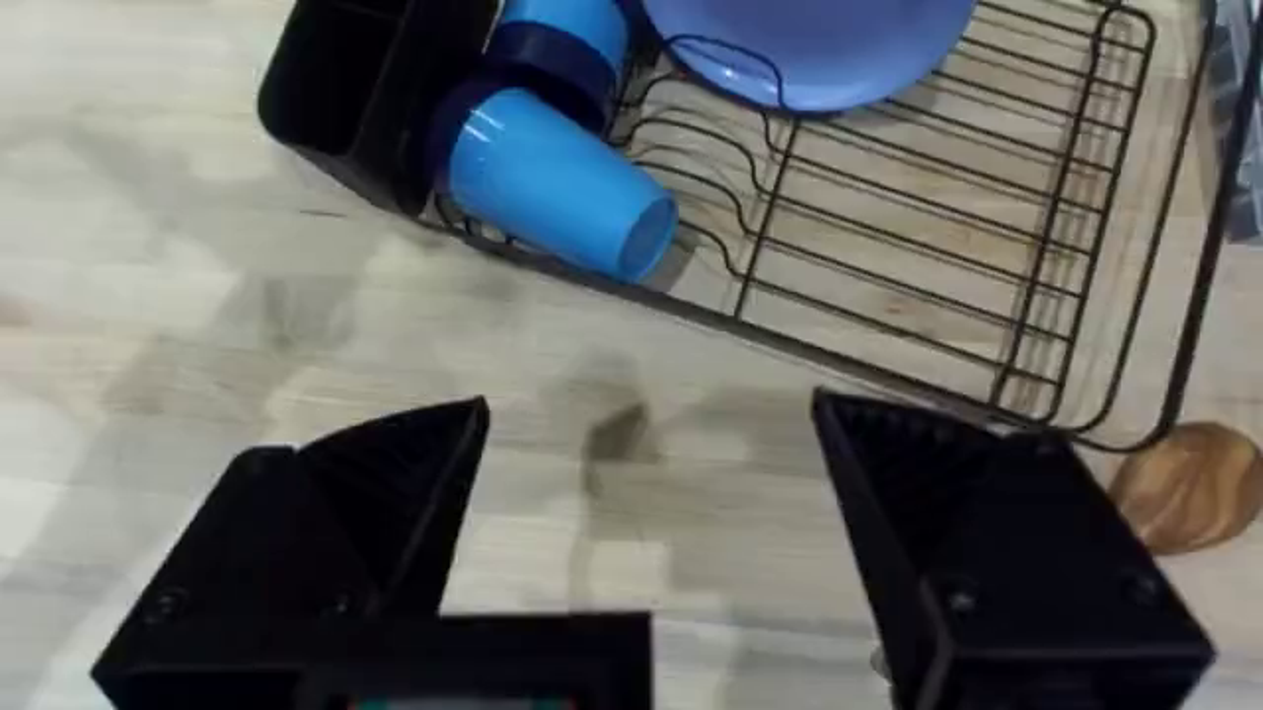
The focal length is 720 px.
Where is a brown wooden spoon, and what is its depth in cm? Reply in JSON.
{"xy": [1187, 492], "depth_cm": 40.9}
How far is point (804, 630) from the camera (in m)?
0.422
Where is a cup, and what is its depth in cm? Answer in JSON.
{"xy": [533, 176], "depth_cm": 35.6}
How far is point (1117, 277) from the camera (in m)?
0.447
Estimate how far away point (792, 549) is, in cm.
42.9
